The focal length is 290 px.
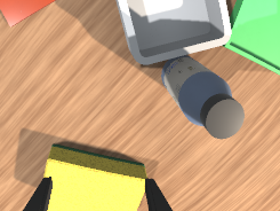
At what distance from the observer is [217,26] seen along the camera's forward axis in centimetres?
27.5

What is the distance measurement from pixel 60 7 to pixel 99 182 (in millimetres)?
190

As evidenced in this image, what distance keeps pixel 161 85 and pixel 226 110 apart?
128 millimetres

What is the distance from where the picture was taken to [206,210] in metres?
0.389

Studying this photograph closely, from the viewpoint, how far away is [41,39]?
28.1 cm

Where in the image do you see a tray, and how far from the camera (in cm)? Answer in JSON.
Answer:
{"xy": [173, 9], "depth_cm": 28.5}

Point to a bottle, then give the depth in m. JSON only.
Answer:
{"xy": [202, 96], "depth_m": 0.212}

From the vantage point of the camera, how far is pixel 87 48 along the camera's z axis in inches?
11.45

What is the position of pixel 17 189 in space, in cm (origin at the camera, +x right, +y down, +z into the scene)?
(-15.6, 11.2, 34.1)

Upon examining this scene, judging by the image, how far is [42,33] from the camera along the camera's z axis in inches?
10.99

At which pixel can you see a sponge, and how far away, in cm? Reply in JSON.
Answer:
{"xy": [94, 185], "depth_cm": 30.6}

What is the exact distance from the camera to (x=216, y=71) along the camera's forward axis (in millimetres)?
318

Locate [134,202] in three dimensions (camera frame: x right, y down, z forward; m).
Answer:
(-0.005, 0.111, 0.321)

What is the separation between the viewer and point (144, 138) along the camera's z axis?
1.099 ft

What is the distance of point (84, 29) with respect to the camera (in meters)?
0.283
